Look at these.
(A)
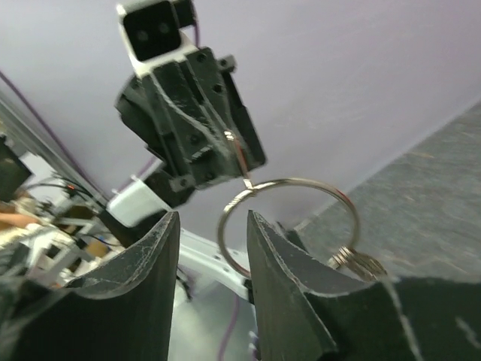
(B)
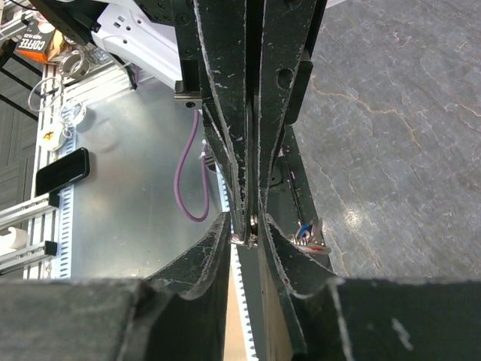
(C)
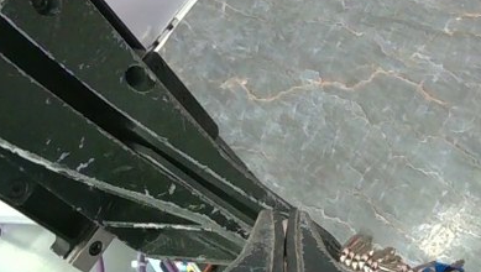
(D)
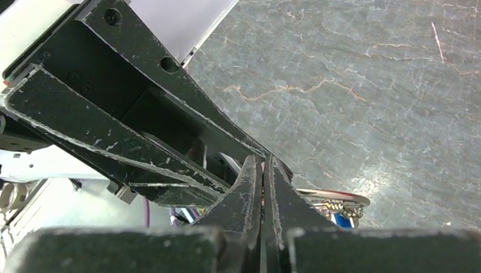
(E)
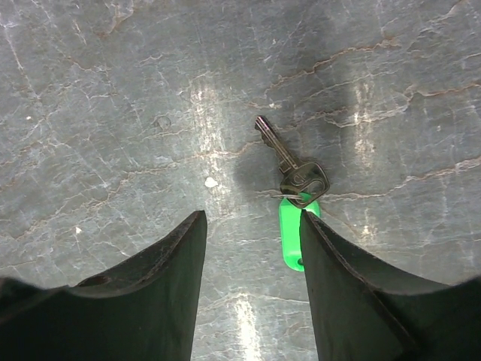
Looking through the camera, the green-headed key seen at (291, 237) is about 17.9 centimetres away.
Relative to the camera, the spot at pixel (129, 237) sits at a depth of 20.7 centimetres.
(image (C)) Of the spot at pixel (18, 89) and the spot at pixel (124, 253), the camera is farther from the spot at pixel (124, 253).
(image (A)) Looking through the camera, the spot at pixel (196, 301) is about 80.6 centimetres away.
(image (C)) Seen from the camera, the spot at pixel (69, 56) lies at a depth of 15.5 centimetres.
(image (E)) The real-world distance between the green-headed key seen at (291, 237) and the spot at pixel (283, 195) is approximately 2.4 centimetres.
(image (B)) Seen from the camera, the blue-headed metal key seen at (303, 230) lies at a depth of 51.8 centimetres.
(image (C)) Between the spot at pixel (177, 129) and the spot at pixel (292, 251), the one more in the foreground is the spot at pixel (292, 251).
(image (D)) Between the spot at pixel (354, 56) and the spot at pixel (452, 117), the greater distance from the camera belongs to the spot at pixel (354, 56).
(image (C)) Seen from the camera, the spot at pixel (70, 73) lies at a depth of 15.5 centimetres.
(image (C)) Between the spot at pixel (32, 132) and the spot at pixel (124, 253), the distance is 51.3 centimetres.
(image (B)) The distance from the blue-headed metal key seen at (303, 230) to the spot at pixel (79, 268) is 44.9 centimetres.
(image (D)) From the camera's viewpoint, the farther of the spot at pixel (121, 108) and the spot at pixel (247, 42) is the spot at pixel (247, 42).
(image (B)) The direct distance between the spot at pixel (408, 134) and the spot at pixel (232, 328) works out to 41.4 centimetres.
